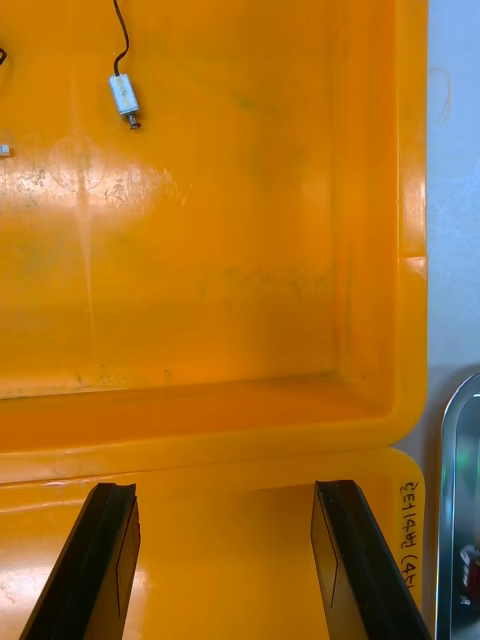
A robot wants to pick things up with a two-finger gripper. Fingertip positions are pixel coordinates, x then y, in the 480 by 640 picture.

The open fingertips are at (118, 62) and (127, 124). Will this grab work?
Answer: No

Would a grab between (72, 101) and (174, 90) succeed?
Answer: Yes

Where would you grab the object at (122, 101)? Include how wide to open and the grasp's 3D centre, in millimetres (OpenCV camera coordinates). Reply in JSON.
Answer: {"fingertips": [[93, 101], [151, 85]], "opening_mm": 34, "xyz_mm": [-61, -122, 220]}

